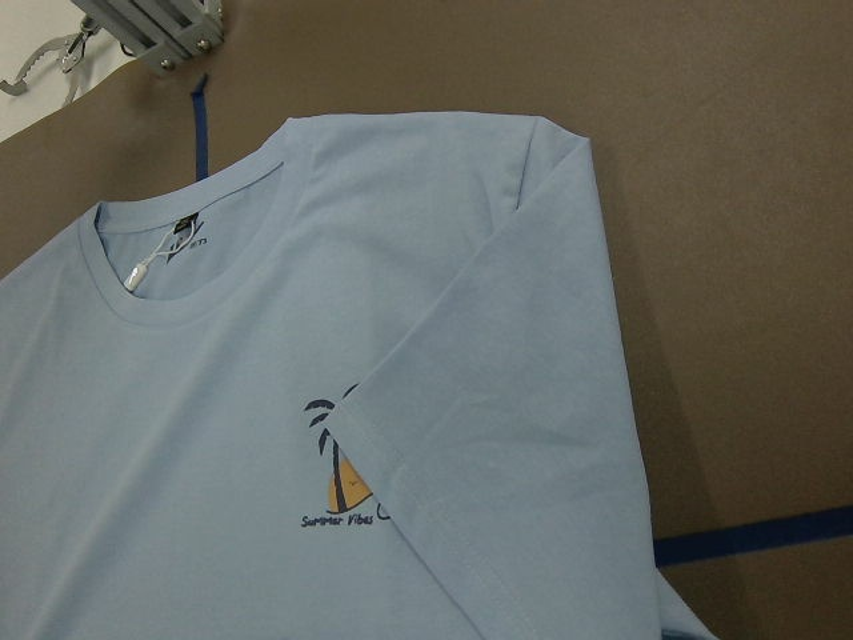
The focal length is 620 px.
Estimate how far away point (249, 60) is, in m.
0.42
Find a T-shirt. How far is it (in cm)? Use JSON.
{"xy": [348, 423], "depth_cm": 31.1}
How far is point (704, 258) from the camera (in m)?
0.27
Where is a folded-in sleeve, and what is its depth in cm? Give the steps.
Position in the image: (489, 434)
Edge pixels: (328, 424), (625, 375)
Apparent span = √((625 − 328)² + (424 − 375)²) = 301 px
Real span ≈ 14.7 cm
Depth = focal length × real span / apparent span = 620 × 14.7 / 301 = 30.3 cm
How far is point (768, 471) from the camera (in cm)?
23.6
